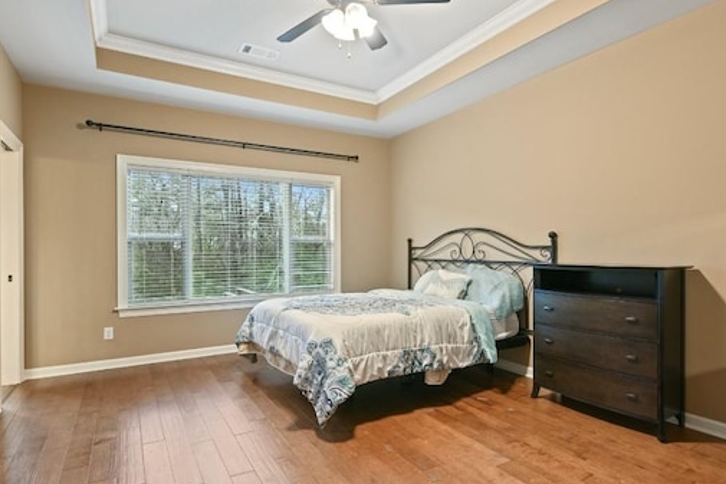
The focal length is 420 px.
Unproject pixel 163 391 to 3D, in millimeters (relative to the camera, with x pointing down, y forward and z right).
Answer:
(1234, 3436, -1646)

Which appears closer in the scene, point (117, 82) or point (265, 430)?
point (265, 430)

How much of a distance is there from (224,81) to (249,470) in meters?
3.45

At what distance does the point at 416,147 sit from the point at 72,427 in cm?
442

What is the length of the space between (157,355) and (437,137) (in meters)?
3.90

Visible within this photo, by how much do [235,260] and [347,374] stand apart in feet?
8.45

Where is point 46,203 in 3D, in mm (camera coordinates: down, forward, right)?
(-354, 3870, -2904)

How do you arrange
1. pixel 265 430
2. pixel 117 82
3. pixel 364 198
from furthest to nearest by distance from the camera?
pixel 364 198, pixel 117 82, pixel 265 430

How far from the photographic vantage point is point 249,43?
12.3 ft

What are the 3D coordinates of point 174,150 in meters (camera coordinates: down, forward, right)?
(-0.96, 4.45, -1.98)

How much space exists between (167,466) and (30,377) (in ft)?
8.04

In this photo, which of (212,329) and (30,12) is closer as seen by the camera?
(30,12)

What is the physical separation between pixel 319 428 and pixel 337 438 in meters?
0.18

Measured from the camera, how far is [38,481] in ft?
6.80

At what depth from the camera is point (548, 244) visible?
3713mm

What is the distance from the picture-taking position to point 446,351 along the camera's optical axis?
127 inches

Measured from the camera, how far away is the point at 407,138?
554 centimetres

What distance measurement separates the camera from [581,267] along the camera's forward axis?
2.98 meters

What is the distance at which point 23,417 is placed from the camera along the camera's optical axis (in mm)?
2879

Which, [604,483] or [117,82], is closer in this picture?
[604,483]

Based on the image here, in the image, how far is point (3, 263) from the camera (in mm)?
3587

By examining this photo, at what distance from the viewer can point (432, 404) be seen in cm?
320

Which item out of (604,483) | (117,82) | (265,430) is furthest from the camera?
(117,82)
